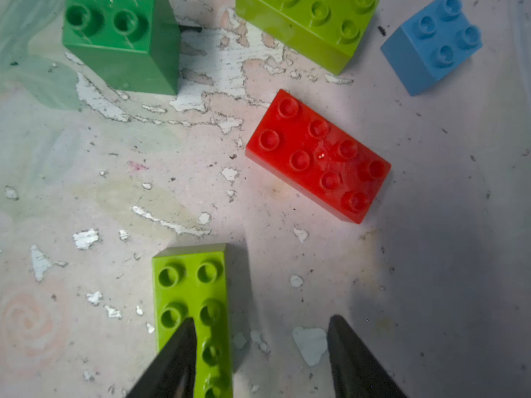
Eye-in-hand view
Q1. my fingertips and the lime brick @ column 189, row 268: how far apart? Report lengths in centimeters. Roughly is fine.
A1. 4 cm

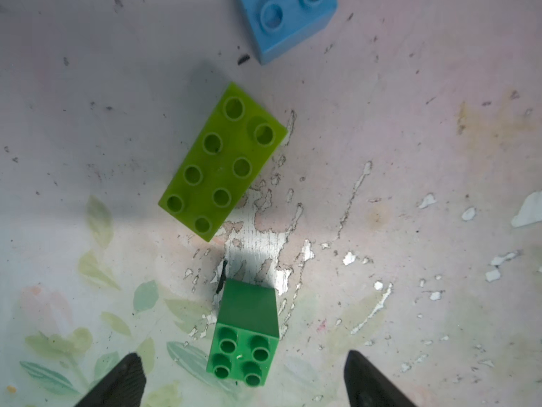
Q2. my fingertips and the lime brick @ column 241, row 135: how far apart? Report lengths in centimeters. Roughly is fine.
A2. 9 cm

